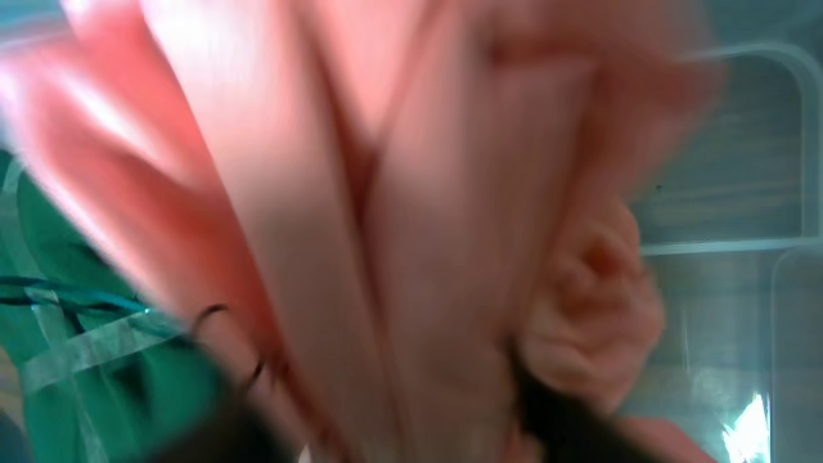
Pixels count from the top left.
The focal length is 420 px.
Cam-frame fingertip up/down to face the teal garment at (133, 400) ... down
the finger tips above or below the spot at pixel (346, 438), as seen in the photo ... above
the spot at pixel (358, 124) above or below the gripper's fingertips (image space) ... above
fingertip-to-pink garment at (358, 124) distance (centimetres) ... 7.5
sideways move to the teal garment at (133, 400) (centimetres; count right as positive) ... -9.6
